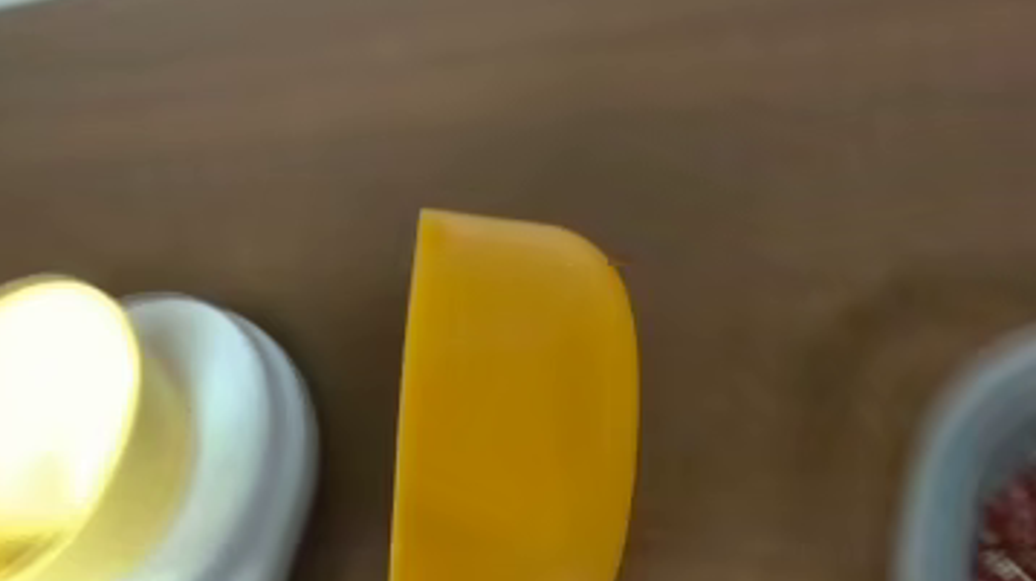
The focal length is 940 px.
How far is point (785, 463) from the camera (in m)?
0.290
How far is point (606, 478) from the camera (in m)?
0.113
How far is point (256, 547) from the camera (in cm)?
32.8
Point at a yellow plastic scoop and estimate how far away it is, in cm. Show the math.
Location: (522, 382)
Edges: (398, 474), (629, 488)
Apparent size = √((629 − 398)² + (488 − 474)²) = 231 px
Actual size ≈ 2.9 cm
Depth = focal length × actual size / apparent size = 940 × 2.9 / 231 = 11.8 cm
